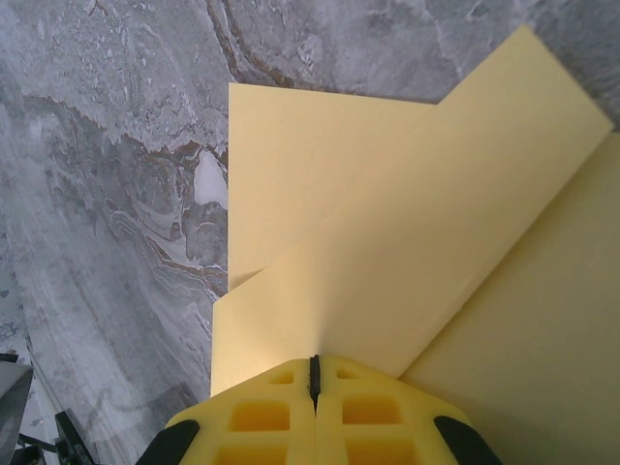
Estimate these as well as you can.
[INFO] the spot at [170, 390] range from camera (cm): 17.8
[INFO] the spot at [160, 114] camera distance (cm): 13.0
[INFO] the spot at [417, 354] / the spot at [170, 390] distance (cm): 14.3
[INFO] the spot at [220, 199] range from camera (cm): 11.3
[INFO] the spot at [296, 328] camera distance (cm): 10.1
